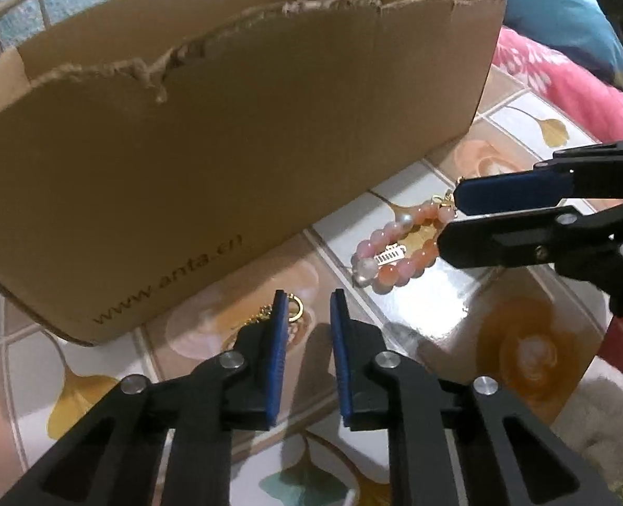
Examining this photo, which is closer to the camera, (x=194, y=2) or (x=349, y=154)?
(x=349, y=154)

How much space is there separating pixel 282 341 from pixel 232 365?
0.81 inches

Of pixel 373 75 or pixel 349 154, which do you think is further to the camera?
pixel 349 154

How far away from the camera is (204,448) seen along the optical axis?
0.053 m

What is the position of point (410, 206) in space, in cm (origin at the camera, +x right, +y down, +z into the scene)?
(5.6, -2.6, 17.5)

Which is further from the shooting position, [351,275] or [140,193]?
[351,275]

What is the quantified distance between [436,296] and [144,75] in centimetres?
14.3

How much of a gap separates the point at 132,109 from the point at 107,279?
65 millimetres

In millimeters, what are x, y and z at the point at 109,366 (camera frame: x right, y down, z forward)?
(-93, 55, 121)

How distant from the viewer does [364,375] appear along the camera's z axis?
80mm

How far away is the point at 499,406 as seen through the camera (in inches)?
2.42

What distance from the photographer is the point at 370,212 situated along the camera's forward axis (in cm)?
17.2

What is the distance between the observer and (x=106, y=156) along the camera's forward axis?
0.231 feet

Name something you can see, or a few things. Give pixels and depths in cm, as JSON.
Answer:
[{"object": "pink blanket", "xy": [569, 82], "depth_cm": 26.1}, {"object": "torn-edged box", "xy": [214, 140], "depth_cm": 9.0}]

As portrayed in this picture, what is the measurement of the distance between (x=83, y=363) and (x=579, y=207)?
0.326m

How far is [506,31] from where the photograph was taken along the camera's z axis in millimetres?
326

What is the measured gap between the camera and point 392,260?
154 millimetres

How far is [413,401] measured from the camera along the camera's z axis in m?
0.066
